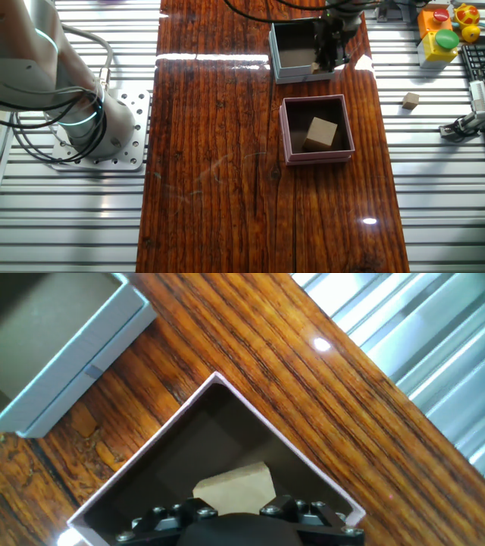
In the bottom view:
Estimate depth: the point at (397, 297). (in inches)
14.7in
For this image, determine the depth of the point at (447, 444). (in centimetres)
36.4cm
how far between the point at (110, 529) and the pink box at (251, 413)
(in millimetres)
194mm
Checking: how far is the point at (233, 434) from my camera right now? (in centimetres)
36.4cm
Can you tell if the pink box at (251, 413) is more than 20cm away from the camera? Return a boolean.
true
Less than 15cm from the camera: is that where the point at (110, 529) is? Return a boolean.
false
